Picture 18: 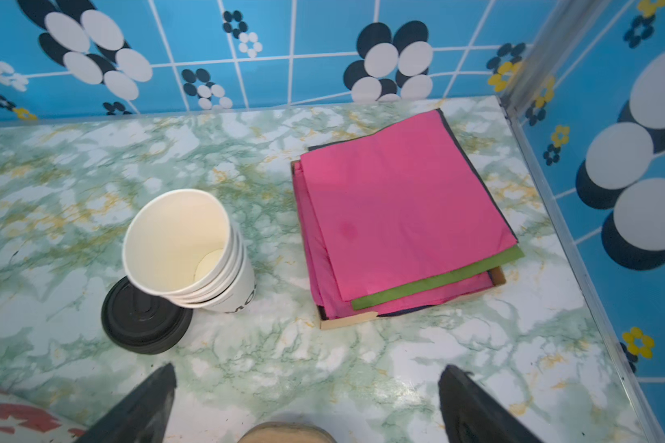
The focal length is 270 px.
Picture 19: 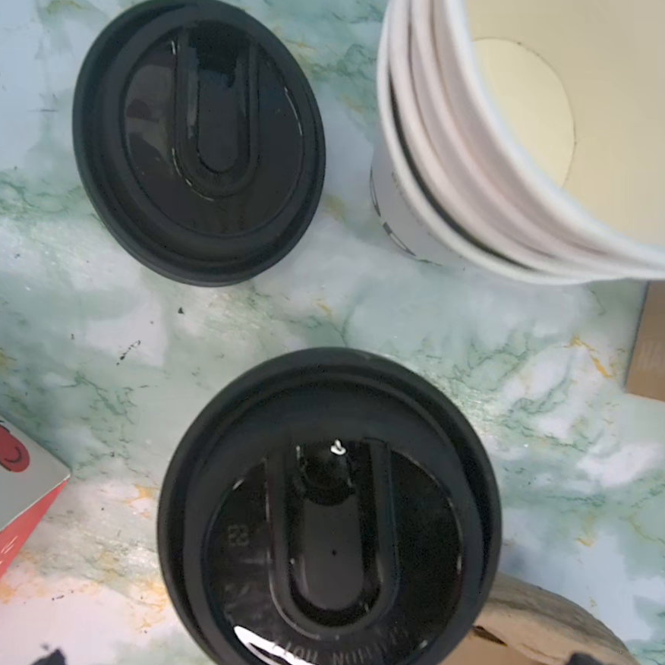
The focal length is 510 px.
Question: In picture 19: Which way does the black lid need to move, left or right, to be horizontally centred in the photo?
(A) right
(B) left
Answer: A

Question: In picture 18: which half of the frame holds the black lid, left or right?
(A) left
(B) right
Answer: A

